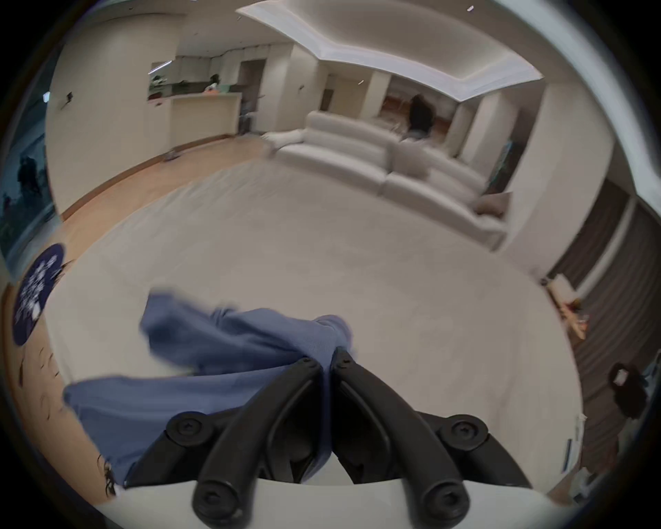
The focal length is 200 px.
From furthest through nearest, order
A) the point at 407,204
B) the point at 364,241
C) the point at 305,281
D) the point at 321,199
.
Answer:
the point at 407,204 → the point at 321,199 → the point at 364,241 → the point at 305,281

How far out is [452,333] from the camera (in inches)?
14.95

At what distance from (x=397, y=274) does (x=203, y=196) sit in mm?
642

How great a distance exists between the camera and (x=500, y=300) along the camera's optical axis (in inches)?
20.87

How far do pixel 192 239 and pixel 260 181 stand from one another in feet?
1.331

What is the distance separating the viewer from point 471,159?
98.43 inches

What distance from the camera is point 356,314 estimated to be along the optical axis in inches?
14.27

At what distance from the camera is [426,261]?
1.833 ft

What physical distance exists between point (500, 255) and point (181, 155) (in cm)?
425.7

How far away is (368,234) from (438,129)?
222.29 inches

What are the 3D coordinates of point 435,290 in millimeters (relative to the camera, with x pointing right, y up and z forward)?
(280, -67, 472)

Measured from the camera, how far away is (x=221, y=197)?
0.546 m

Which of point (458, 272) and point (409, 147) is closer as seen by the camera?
point (458, 272)

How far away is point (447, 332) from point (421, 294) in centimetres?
11.5

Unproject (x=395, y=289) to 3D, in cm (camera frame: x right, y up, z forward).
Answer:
(15.1, -5.6, 43.6)

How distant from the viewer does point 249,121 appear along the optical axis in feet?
12.005

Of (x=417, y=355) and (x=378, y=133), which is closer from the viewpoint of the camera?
(x=417, y=355)

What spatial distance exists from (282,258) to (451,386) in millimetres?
443

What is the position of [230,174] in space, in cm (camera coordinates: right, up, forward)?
(-41.8, 37.8, 68.8)

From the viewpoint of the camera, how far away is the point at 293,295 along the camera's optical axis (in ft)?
1.176

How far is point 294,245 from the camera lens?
45.9 cm

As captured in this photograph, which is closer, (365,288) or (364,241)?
(365,288)

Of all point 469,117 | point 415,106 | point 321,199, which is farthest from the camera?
point 469,117
